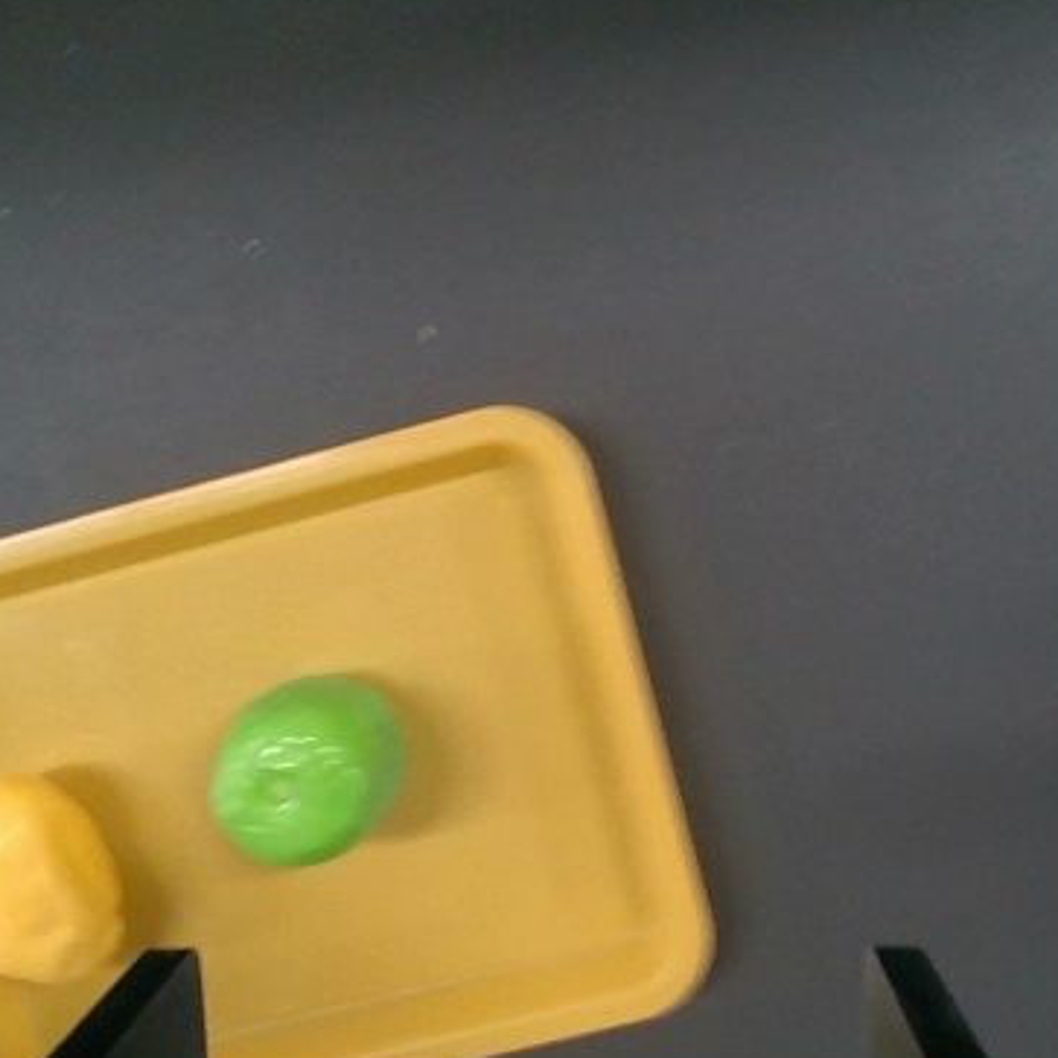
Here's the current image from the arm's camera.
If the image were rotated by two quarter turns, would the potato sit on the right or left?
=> Right
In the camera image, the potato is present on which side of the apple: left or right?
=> Left
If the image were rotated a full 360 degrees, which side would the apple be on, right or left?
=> Left
